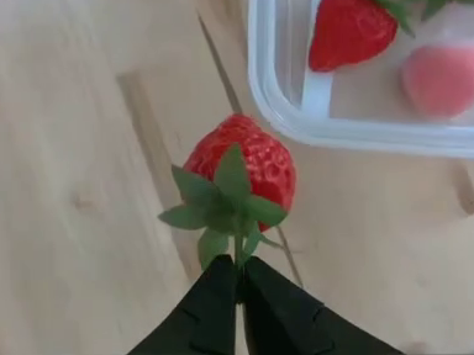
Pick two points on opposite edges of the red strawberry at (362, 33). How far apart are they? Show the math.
Actual span ≈ 2.9 cm
Edges: (316, 24), (392, 40)
Apparent span = √((392 - 316)² + (40 - 24)²) = 78 px
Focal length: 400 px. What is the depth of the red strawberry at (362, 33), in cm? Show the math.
Depth = focal length × actual span / apparent span = 400 × 2.9 / 78 = 14.9 cm
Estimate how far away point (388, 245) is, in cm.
17.4
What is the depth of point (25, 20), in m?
0.180
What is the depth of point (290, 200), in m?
0.123
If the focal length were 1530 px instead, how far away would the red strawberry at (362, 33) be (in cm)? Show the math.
Depth = focal length × actual span / apparent span = 1530 × 2.9 / 78 = 56.9 cm
